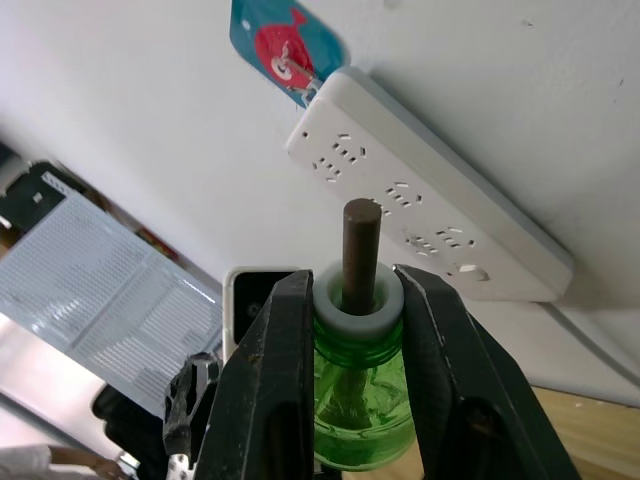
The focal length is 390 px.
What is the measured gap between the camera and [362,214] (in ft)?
0.24

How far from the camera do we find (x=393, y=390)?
0.09 m

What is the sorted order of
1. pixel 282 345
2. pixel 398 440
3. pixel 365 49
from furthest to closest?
pixel 365 49
pixel 398 440
pixel 282 345

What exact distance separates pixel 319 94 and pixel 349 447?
15.8 cm

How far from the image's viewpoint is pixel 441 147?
203 mm

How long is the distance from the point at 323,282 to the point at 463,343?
33mm

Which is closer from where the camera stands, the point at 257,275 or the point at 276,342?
the point at 276,342

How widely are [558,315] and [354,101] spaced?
219 millimetres

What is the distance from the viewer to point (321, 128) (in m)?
0.21

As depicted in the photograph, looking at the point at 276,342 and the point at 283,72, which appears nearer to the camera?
the point at 276,342

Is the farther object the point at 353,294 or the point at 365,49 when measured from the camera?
the point at 365,49

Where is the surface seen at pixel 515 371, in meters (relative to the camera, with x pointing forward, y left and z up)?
(0.066, -0.033, -0.022)

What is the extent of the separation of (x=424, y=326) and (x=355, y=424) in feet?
0.14

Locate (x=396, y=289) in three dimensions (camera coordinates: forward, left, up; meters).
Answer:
(0.087, -0.017, -0.011)

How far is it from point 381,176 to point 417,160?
0.03 m

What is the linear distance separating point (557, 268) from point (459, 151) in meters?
0.09

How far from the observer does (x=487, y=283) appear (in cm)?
25.1

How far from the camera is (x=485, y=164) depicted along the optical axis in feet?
0.68

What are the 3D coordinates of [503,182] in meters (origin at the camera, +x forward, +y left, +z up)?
(0.212, -0.100, 0.031)

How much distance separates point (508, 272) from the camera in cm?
22.8

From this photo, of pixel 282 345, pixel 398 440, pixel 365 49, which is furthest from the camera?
pixel 365 49

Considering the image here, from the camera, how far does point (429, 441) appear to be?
0.224 feet

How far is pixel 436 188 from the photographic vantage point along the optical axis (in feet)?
0.67
